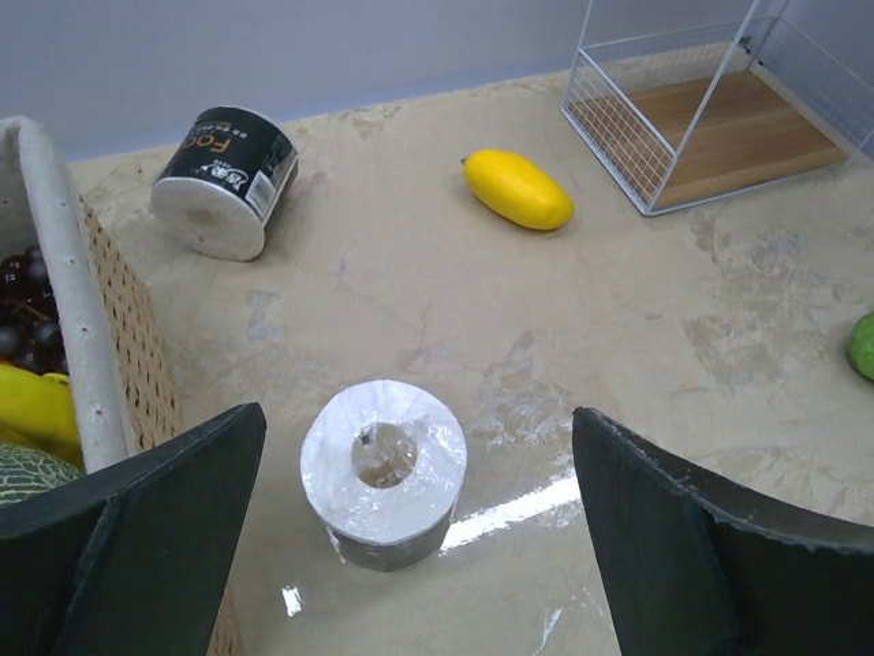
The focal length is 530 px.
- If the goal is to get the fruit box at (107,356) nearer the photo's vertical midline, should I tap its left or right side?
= left
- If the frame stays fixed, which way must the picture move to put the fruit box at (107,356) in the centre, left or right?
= right
